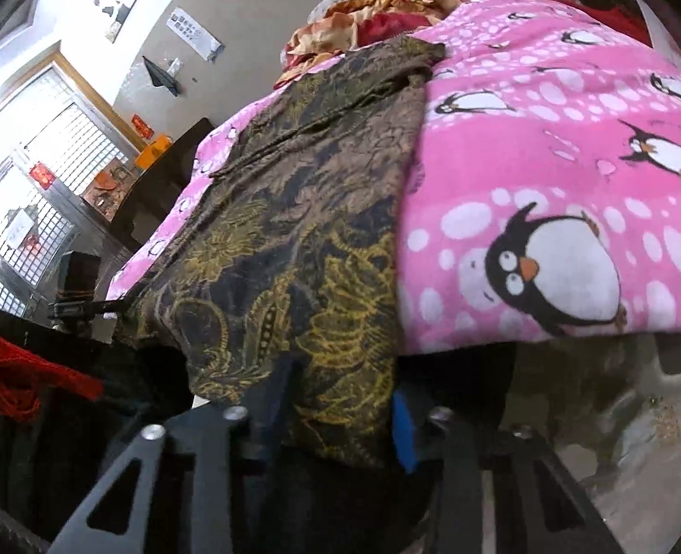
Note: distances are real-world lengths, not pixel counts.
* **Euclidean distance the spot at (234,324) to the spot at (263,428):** 8.6 cm
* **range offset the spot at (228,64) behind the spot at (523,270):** 120.8 cm
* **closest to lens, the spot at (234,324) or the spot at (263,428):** The spot at (263,428)
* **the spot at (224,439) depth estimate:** 6.2 cm
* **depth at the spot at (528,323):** 7.6 cm
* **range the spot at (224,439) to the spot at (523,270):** 10.2 cm
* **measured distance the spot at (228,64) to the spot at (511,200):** 193.1 cm
